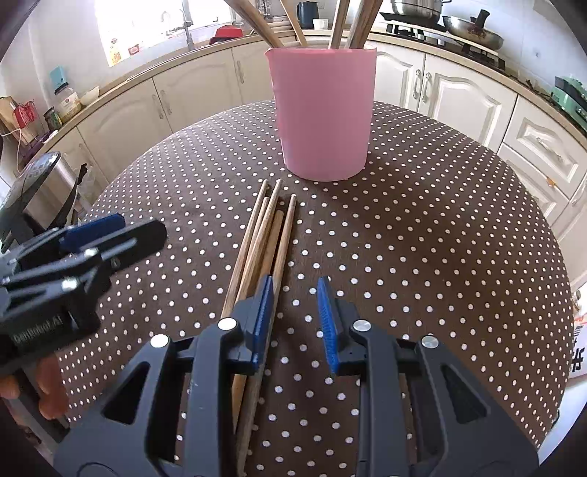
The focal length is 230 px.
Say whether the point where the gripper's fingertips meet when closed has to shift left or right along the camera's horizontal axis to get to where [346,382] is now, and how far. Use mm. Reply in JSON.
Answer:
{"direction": "right", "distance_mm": 25}

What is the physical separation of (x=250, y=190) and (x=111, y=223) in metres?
0.13

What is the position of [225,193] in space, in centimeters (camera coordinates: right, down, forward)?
(-6.0, -2.9, 18.7)

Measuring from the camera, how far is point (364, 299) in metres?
0.12

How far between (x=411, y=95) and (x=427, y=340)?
3.390ft

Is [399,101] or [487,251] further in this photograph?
[399,101]

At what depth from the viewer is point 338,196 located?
0.565 ft

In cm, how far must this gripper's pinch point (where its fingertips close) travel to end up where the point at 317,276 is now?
1.5

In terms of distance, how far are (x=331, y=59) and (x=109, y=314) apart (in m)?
0.23

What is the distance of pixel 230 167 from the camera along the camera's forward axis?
21.0cm

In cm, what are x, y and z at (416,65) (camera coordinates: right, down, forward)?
(49.1, -65.9, 64.1)

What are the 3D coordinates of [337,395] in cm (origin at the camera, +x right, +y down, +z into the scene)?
(2.1, 8.3, 8.9)

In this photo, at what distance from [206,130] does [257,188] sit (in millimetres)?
161

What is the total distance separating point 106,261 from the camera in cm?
7.3

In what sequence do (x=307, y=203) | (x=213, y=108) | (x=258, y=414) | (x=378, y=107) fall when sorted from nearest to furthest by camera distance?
(x=258, y=414) < (x=307, y=203) < (x=378, y=107) < (x=213, y=108)

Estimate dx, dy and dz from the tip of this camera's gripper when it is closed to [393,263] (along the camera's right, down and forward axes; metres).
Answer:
(0.061, -0.015, 0.003)

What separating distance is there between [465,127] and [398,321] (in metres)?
0.94

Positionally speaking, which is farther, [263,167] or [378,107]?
[378,107]

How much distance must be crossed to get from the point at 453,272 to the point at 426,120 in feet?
0.77

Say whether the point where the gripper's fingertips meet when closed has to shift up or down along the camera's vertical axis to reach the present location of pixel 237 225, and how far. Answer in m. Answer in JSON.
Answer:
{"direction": "up", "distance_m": 0.039}

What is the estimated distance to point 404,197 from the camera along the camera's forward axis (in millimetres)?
166

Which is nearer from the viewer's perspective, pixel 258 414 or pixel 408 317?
pixel 258 414

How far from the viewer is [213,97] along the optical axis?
0.92 metres

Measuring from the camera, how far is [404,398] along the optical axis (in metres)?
0.08

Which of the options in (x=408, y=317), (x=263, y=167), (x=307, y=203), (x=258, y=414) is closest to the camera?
(x=258, y=414)

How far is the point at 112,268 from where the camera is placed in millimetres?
76

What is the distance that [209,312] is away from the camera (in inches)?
4.85
